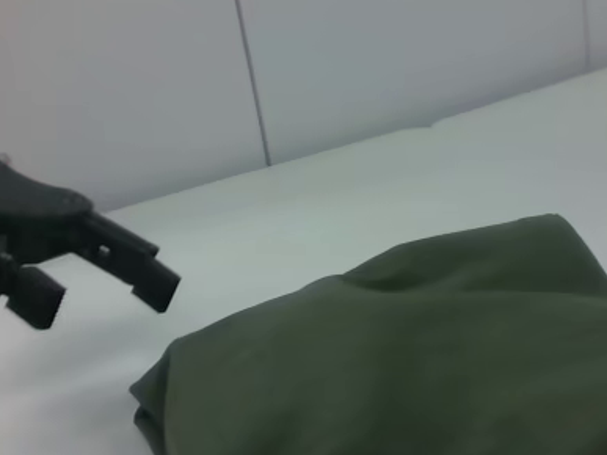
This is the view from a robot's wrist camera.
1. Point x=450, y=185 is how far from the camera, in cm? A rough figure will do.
71 cm
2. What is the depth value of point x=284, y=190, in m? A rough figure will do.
0.79 m
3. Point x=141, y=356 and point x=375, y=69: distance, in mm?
486 mm
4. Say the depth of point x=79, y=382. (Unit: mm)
492 mm
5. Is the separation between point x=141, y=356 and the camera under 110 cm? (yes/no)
yes
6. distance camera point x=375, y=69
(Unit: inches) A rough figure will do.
36 in
